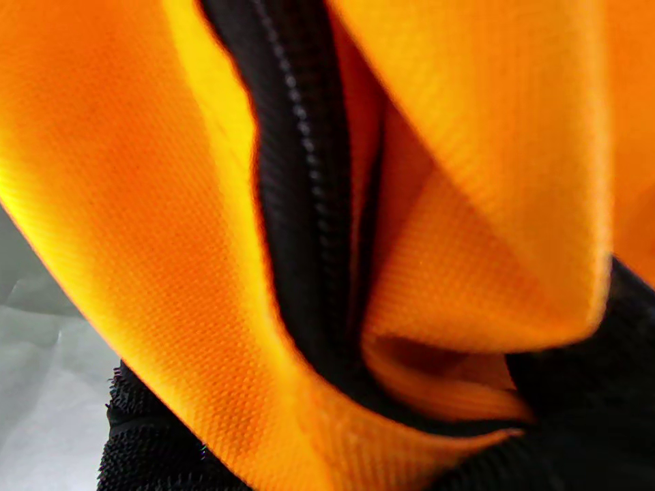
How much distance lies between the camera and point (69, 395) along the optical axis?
513 mm

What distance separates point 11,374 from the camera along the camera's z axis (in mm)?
477

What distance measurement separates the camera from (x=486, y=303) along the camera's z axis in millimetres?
55

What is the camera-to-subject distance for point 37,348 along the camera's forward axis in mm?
489

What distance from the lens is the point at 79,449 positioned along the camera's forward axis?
0.527 m

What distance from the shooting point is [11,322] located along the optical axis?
47.4cm

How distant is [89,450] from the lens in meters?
0.535

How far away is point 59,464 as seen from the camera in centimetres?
51.5
